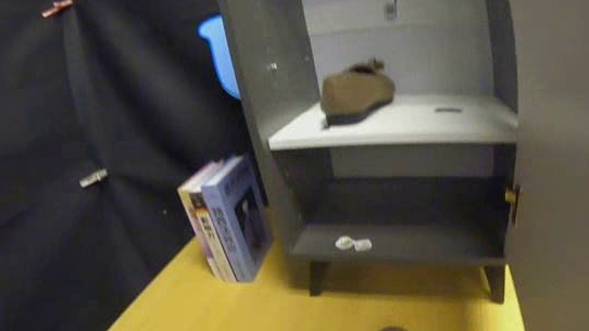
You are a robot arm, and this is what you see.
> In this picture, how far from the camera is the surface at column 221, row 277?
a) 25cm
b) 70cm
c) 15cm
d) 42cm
b
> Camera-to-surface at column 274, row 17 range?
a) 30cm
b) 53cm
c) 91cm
b
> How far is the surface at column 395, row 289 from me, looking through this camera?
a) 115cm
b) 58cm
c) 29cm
b
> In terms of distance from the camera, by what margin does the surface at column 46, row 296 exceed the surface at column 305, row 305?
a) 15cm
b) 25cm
a
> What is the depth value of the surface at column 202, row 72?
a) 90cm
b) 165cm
a
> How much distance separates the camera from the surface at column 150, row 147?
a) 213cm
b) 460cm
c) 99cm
c
